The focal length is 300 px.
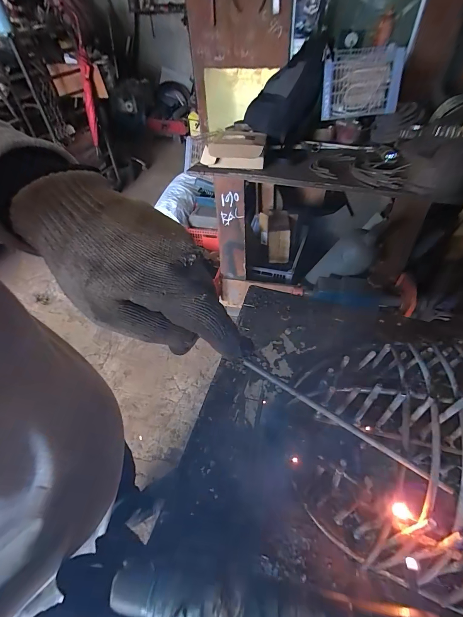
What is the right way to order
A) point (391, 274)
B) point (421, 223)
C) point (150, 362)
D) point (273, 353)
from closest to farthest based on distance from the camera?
point (273, 353) < point (421, 223) < point (391, 274) < point (150, 362)

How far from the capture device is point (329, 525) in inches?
10.97

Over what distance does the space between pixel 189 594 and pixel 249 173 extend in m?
1.10

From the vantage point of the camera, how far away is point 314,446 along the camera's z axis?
324 mm

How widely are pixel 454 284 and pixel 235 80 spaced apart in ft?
5.48

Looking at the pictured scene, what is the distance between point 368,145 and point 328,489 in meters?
1.37

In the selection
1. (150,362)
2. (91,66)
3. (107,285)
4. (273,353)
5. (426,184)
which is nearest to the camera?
(107,285)

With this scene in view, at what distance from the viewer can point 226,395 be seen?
1.192 feet

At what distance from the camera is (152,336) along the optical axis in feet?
0.67

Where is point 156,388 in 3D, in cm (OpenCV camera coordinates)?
(-33.6, 36.1, 136.0)

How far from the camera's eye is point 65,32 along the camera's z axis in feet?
6.47

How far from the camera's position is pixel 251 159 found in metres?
1.06

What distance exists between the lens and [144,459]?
1.16m

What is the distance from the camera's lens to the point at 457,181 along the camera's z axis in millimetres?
859

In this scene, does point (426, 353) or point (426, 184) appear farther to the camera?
point (426, 184)

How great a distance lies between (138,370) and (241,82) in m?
1.75

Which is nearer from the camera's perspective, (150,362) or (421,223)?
(421,223)

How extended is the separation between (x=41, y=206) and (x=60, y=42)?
2.65 metres

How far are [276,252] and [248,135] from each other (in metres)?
0.58

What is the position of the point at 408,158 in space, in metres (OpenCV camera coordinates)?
(0.535, -0.455, 0.916)

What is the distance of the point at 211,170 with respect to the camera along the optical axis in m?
1.10

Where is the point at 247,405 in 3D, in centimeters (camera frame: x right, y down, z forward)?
(1.9, 11.5, 35.6)

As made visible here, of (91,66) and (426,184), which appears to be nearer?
(426,184)
